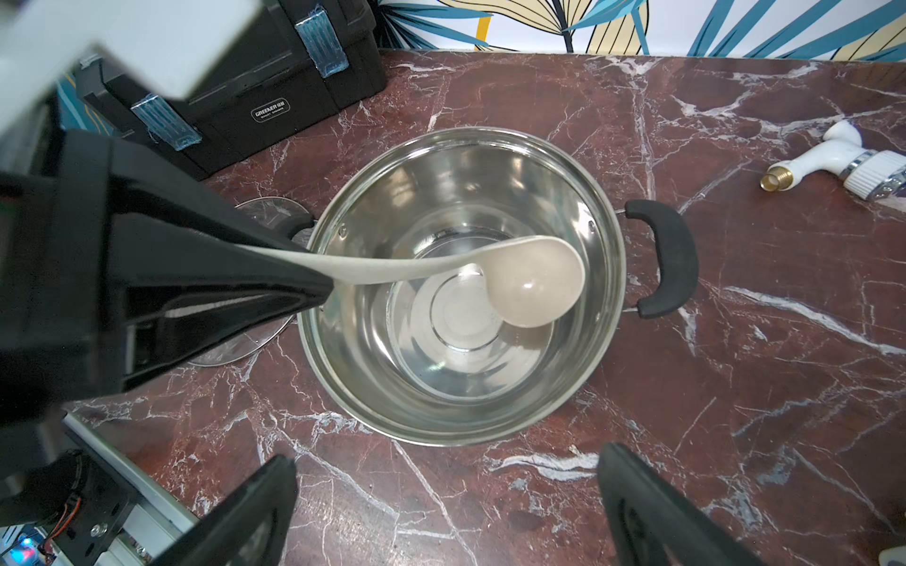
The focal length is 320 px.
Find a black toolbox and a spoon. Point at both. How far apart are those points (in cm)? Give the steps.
Black toolbox: at (265, 93), depth ≈ 48.7 cm
Spoon: at (533, 268), depth ≈ 27.3 cm
Gap across the image ≈ 43.3 cm
Depth gap = 48.7 − 27.3 = 21.4 cm
Distance = √(gap across the image² + depth gap²) = √(43.3² + 21.4²) = 48.3 cm
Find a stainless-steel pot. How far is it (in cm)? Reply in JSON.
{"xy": [441, 376], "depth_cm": 33.2}
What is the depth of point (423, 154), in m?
0.321
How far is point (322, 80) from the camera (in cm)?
50.3
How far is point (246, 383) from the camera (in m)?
0.381
